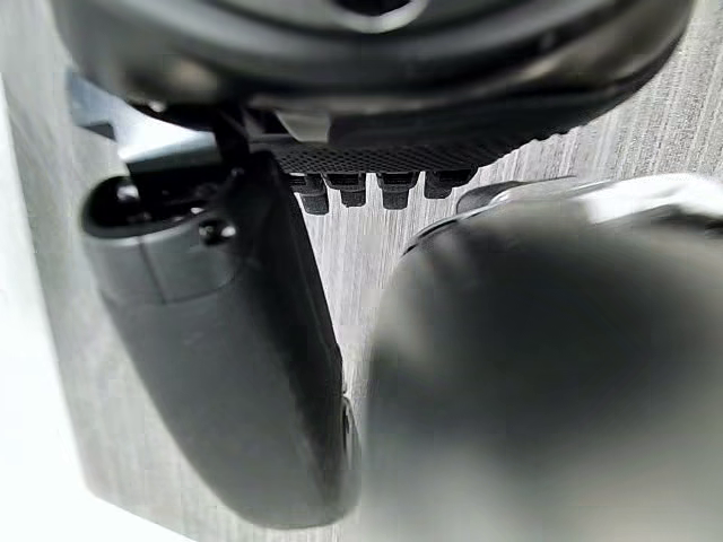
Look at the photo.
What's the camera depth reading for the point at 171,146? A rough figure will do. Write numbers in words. Five centimetres
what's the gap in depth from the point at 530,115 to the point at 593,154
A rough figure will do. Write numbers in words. Fifty centimetres
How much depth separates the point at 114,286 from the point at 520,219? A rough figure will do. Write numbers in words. Eight centimetres
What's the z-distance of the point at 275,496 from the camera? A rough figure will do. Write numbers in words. Seven centimetres
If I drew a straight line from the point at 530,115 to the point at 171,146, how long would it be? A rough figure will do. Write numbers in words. Five centimetres
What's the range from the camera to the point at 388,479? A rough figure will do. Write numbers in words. Eight centimetres
